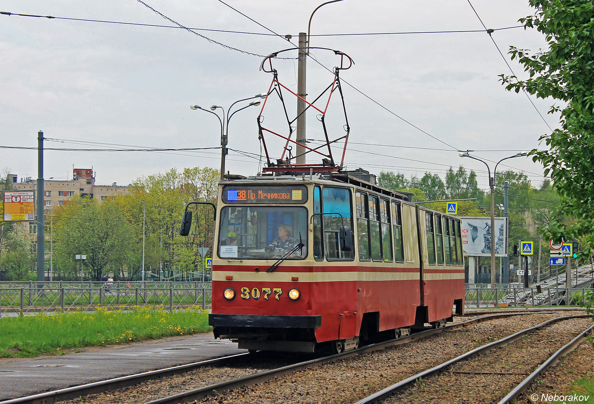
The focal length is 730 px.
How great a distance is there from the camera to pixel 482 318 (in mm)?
22703

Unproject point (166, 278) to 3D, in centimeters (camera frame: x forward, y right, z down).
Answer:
(6750, -1198, 700)

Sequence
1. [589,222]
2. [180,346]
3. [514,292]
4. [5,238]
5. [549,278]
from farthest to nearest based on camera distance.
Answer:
[5,238] > [549,278] > [514,292] > [180,346] > [589,222]

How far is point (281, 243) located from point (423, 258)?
5881 millimetres

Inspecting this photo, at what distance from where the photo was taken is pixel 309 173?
41.3ft

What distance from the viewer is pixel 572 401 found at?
844 cm

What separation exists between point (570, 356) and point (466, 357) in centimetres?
223

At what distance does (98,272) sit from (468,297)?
38.8 metres

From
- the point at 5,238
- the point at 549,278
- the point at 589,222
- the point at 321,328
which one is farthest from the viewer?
the point at 5,238

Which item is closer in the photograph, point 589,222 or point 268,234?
point 589,222

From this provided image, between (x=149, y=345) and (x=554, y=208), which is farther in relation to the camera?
(x=149, y=345)

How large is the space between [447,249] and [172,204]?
5301cm

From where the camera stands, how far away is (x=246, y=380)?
9.31 meters

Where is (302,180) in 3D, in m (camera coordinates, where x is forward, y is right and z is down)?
(11.34, 0.09, -0.33)

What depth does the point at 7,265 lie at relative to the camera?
223 ft

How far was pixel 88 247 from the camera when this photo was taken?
6384 centimetres

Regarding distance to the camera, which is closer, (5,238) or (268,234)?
(268,234)

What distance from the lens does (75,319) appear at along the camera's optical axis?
1912 centimetres

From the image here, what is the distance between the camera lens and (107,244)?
64.2m

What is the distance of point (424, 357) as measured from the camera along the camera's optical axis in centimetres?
1293

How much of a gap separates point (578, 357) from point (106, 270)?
5975 cm

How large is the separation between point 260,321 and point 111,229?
184ft

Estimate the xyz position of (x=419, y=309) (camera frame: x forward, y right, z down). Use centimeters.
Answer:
(1697, 283, 249)
